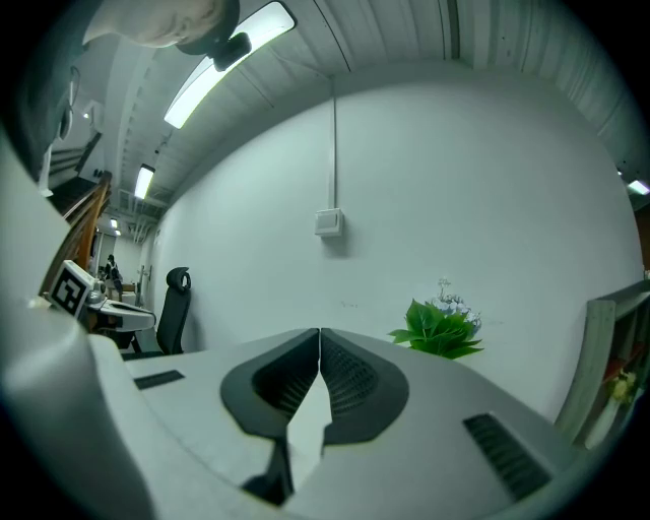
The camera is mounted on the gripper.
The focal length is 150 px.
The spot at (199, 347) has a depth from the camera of 84.1 cm.
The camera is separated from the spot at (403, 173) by 45.5 cm.
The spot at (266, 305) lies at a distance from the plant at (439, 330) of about 60.1 cm.
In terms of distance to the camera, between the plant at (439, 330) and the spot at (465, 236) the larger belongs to the spot at (465, 236).
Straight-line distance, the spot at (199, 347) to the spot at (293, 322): 96.1 cm.
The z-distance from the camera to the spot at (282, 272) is 59.9 cm.
